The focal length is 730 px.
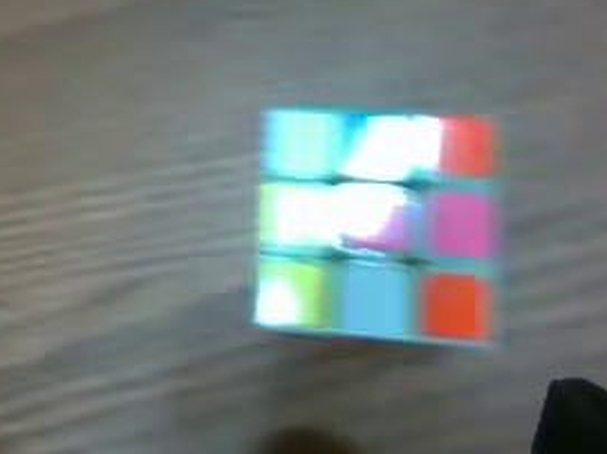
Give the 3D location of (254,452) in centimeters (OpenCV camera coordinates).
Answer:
(-1.7, 7.1, 23.7)

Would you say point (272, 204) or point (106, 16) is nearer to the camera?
point (272, 204)

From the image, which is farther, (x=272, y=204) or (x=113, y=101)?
(x=113, y=101)

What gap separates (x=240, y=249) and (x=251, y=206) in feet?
0.048

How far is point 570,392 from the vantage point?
0.097 m

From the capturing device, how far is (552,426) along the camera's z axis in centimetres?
10.1

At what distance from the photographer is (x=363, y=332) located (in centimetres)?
18.1

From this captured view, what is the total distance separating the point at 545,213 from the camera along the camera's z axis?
0.239 metres

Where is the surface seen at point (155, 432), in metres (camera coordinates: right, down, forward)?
(-0.049, 0.067, 0.238)

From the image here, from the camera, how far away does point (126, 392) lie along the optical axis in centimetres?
23.9

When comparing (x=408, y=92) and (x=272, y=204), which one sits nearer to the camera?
(x=272, y=204)

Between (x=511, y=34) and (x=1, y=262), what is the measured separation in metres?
0.187

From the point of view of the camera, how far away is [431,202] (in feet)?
0.600

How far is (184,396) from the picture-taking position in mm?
238

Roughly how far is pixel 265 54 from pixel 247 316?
0.088m

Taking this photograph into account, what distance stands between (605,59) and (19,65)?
0.645 feet

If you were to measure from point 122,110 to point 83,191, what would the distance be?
0.031 m

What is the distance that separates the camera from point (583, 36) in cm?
24.3

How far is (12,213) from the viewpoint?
244 millimetres

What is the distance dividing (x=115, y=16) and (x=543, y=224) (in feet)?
0.518

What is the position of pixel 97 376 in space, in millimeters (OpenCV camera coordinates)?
(-69, 50, 239)
